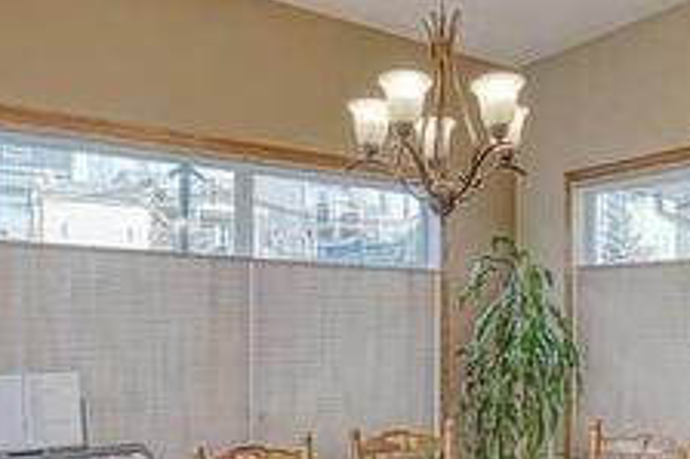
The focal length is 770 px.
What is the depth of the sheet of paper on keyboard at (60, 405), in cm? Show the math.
Opposite edges: (56, 371), (56, 448)
Real size ≈ 29.5 cm
Size in pixels = 448 - 371 = 77 px
Depth = focal length * real size / size in pixels = 770 * 29.5 / 77 = 295.0 cm
